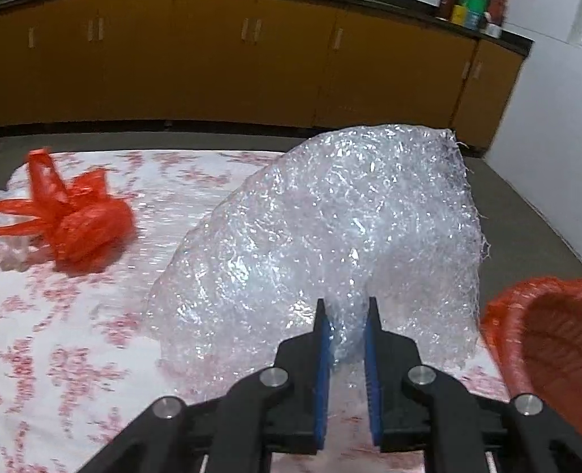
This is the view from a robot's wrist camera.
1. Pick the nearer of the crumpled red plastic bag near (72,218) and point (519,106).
The crumpled red plastic bag near (72,218) is the nearer one.
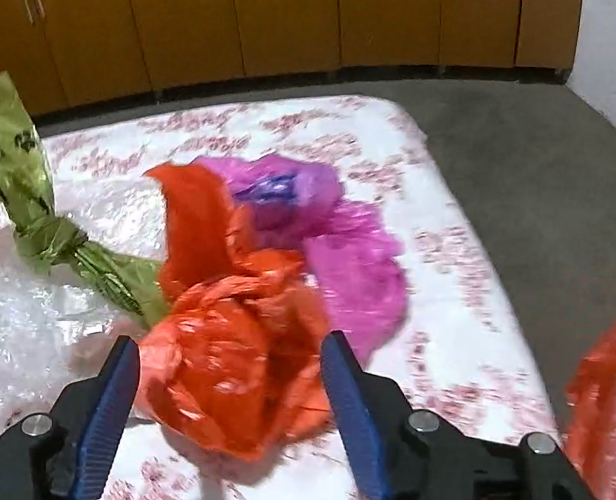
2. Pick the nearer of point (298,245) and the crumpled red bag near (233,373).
The crumpled red bag near (233,373) is the nearer one.
